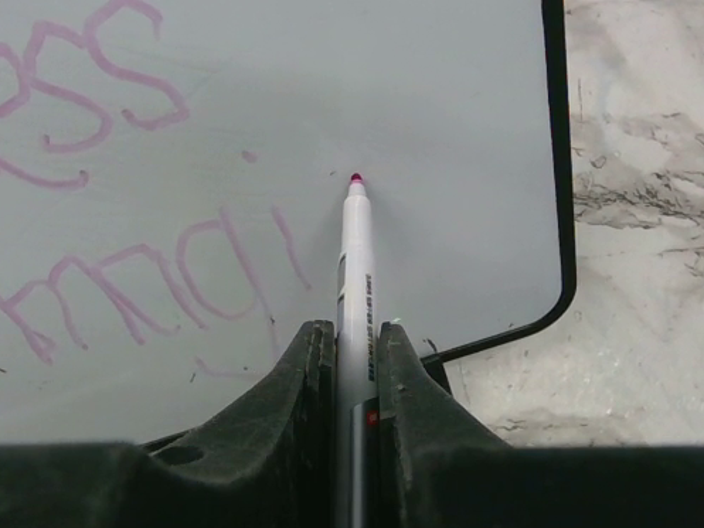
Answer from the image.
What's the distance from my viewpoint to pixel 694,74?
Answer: 29.1 cm
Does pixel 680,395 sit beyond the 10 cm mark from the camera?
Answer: Yes
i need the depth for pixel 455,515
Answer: 3.4 cm
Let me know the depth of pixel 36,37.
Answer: 14.5 cm
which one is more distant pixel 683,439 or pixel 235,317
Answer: Pixel 683,439
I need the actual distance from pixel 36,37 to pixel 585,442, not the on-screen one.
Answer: 24.0 cm
